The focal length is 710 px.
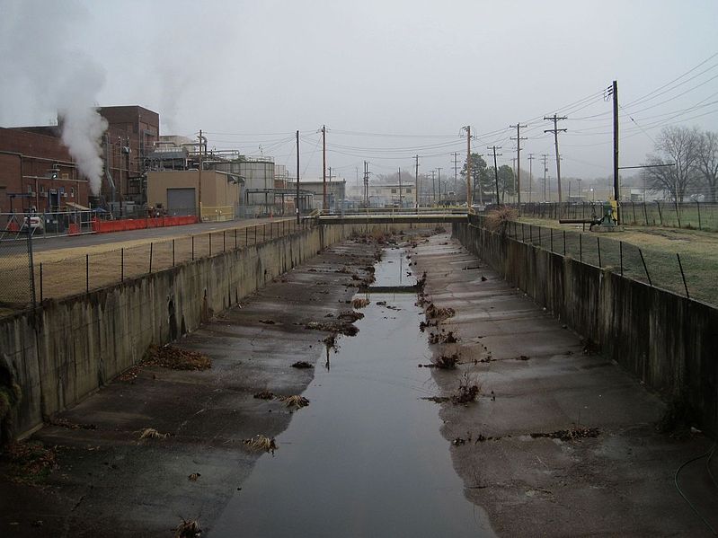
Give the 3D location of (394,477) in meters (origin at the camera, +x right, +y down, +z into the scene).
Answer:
(0.68, 4.05, 13.85)

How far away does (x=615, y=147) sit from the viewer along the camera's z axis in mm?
47094

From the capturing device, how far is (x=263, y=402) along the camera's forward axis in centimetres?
1845

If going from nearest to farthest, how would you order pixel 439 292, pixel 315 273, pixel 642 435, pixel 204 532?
pixel 204 532
pixel 642 435
pixel 439 292
pixel 315 273

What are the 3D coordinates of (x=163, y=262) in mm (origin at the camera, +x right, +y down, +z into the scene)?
(-7450, -239, 27125)

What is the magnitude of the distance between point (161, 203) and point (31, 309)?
67193mm

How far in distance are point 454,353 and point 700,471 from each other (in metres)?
12.6

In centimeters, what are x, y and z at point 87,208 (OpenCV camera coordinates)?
(-2273, -504, 5975)

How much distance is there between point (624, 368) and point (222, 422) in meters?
10.6

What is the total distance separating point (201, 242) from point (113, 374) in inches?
855

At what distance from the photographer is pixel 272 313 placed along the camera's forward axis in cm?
3250

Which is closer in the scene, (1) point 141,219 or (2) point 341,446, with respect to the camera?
(2) point 341,446

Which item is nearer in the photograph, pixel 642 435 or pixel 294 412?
pixel 642 435

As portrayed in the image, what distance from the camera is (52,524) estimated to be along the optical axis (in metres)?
11.0

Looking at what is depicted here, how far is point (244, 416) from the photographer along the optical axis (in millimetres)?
17141

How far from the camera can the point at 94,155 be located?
70125mm

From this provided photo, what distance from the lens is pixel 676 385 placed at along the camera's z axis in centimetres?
1521

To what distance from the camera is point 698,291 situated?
660 inches

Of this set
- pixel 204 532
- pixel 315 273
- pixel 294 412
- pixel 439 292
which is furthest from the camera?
pixel 315 273

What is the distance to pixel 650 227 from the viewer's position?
152 ft

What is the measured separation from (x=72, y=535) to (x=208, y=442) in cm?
455

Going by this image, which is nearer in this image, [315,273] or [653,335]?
[653,335]

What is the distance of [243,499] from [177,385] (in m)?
7.09
